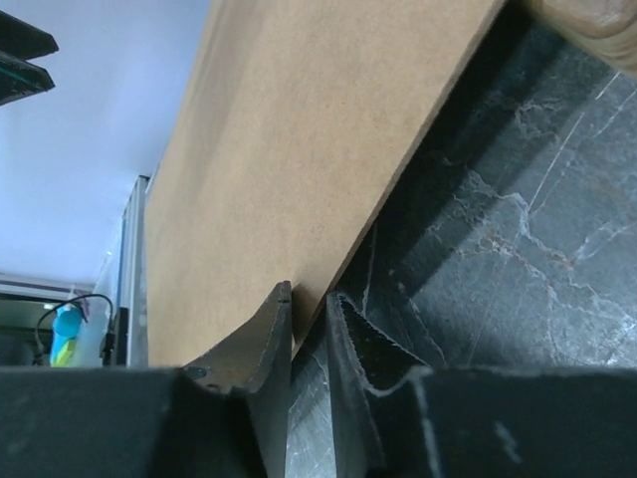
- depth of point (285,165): 185 millimetres
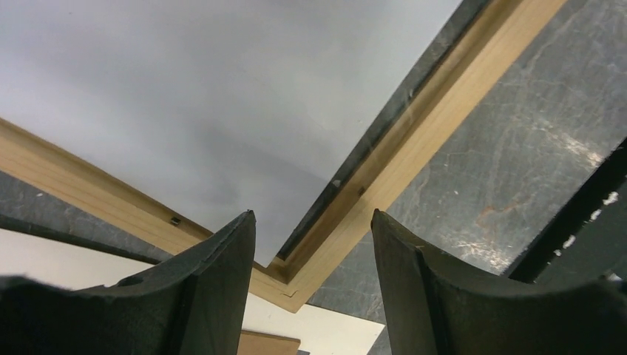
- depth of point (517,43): 134 millimetres
